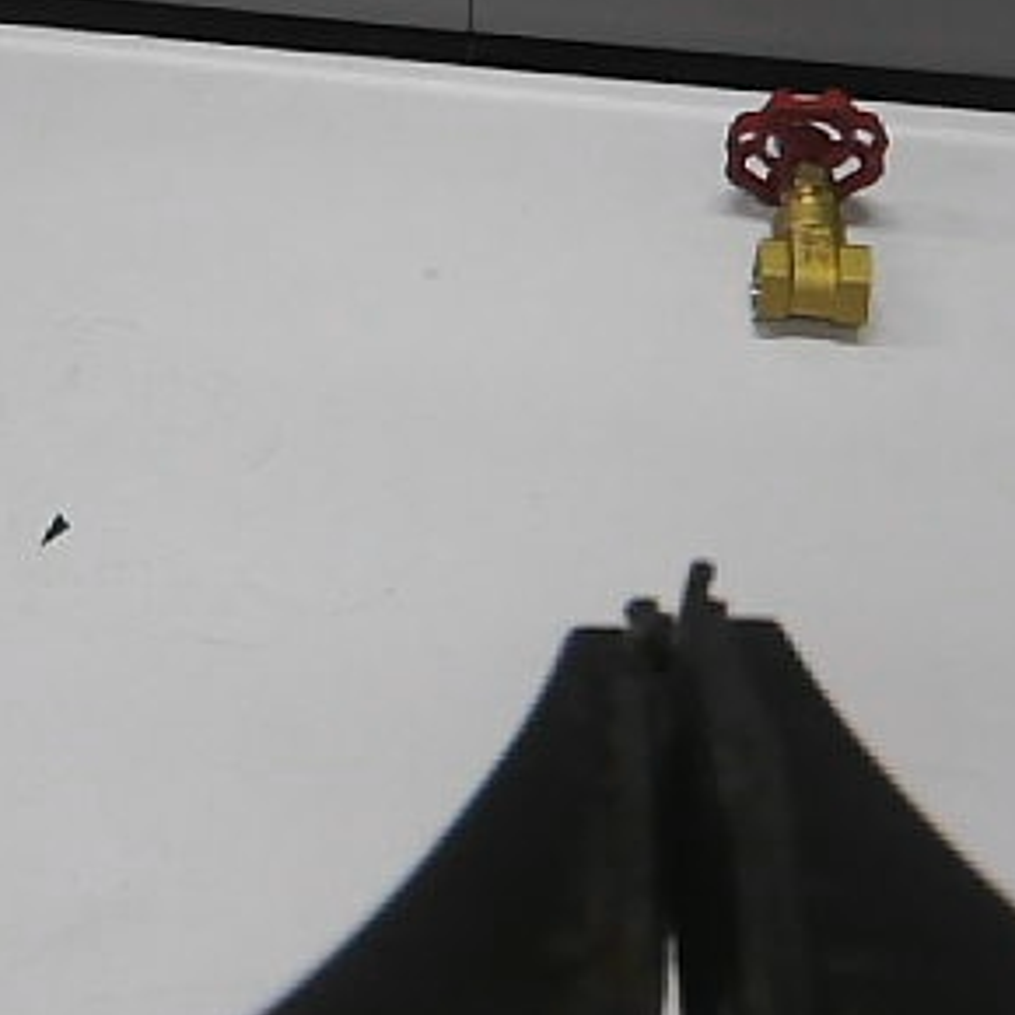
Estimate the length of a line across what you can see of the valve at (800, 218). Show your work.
Actual span ≈ 7.1 cm
Opposite edges: (793, 315), (810, 95)
Span in pixels = √((810 − 793)² + (315 − 95)²) = 221 px
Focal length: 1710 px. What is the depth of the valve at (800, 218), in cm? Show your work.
Distance = focal length × actual span / span in pixels = 1710 × 7.1 / 221 = 54.9 cm
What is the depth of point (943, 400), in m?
0.51
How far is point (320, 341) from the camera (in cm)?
49.8
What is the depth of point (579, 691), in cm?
11.5
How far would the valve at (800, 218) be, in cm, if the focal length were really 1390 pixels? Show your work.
Distance = focal length × actual span / span in pixels = 1390 × 7.1 / 221 = 44.7 cm
